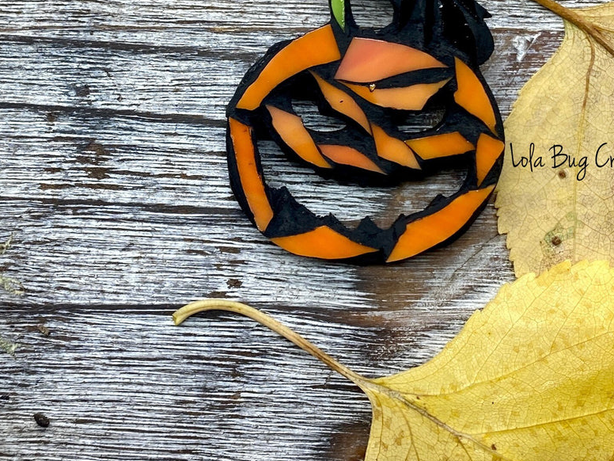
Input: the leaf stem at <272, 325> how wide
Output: approximately 1 mm
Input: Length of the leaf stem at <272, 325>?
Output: approximately 22 mm
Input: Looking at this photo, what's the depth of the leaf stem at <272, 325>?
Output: approximately 113 mm
